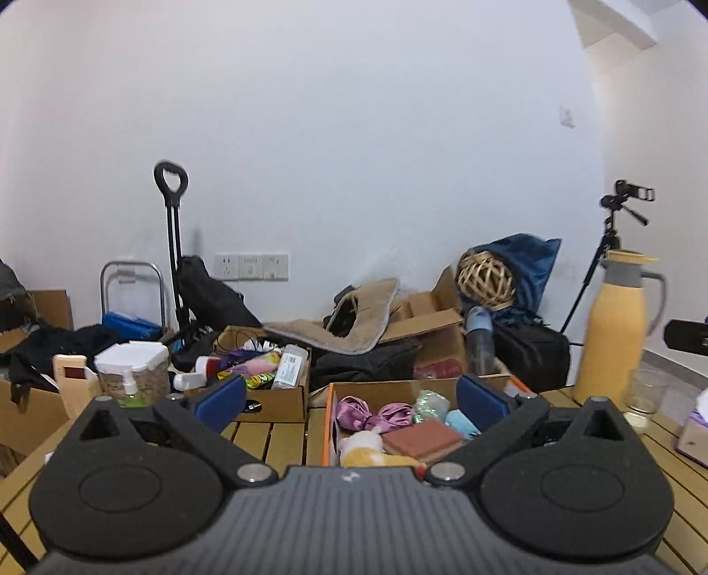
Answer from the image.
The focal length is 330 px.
Q: Along the viewing direction, how far away is the yellow thermos jug @ 613,336 (m)? Number only.
A: 0.453
Q: From the camera's viewpoint, is the wicker ball @ 484,279 closer in than the orange-edged cardboard box @ 329,420? (Y/N)
A: N.
Q: Which sits further from the lens, the glittery green pouch @ 431,404 or point 290,192?
A: point 290,192
Q: What's the 3D distance point 79,294 to the purple satin scrunchie @ 394,418 (m)? Number only.
A: 1.290
Q: Of the purple satin scrunchie @ 394,418 and point 580,188, which one is farther from the camera?
A: point 580,188
Q: Under 2 metres from the camera, point 467,189? (Y/N)
A: Y.
